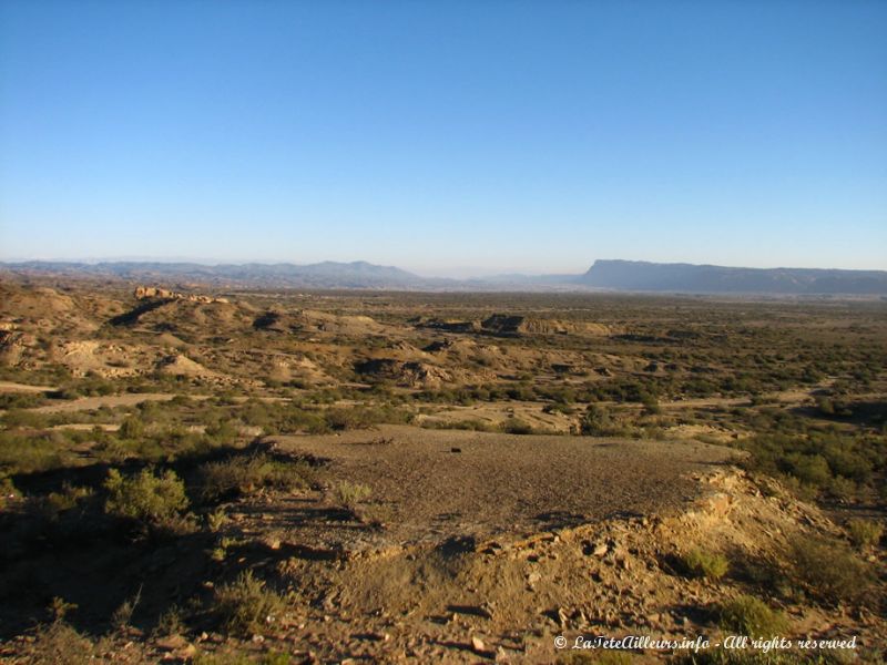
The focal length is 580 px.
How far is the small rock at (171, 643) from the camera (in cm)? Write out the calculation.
Opposite edges: (157, 646), (186, 639)
Real span ≈ 32.5 cm
Span in the image = sqrt((186 - 157)^2 + (646 - 639)^2) = 30 px
Distance from the camera = focal length * real span / span in the image = 580 * 32.5 / 30 = 628.3 cm
